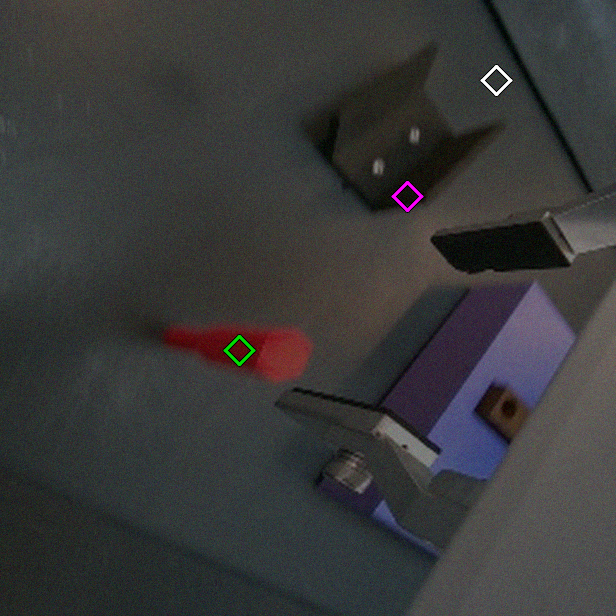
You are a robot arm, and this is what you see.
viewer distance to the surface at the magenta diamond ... 0.305 m
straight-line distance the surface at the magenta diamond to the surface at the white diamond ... 0.221 m
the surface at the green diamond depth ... 0.179 m
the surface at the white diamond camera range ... 0.418 m
